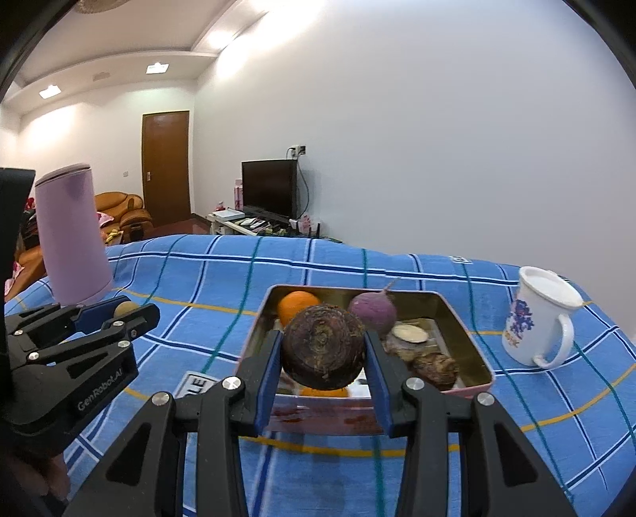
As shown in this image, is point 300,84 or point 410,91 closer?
point 410,91

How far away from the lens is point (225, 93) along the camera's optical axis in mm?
2317

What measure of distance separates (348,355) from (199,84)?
4.851m

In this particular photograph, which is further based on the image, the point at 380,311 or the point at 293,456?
the point at 380,311

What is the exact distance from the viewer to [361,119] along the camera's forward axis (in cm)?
126.7

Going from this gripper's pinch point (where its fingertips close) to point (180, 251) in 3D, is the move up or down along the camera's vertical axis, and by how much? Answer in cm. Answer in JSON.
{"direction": "up", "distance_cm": 7.2}

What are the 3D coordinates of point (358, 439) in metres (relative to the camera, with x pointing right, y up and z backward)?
(0.029, -0.124, -0.151)

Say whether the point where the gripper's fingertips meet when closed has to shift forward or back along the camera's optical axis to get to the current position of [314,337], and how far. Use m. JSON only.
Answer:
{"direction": "back", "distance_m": 0.024}

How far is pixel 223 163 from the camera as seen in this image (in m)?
2.677

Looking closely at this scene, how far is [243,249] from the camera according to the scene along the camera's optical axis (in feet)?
1.136

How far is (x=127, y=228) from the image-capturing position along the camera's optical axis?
7.864 ft

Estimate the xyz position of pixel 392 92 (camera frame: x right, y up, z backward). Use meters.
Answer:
(0.407, 1.036, -1.065)

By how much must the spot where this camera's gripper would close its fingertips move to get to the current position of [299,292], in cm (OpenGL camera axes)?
(-2.3, 1.7, -12.9)

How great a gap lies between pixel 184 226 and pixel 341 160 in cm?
326.0

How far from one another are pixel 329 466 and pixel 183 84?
16.719 feet

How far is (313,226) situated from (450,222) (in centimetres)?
89.2

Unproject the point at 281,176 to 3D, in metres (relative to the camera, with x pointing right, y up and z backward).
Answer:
(-0.293, 0.729, -1.713)

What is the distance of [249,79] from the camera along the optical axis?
1.917 metres

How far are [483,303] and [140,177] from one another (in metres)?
4.608

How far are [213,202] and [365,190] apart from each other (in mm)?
2572

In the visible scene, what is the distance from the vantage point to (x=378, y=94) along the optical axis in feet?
3.690

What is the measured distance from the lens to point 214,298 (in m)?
0.309

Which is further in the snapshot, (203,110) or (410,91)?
(203,110)

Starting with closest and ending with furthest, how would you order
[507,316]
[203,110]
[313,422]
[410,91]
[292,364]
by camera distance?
[292,364] → [313,422] → [507,316] → [410,91] → [203,110]

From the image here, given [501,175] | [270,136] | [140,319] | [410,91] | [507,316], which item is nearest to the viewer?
[140,319]

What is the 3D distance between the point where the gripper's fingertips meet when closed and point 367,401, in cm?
5.3

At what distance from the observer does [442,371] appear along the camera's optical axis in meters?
0.178
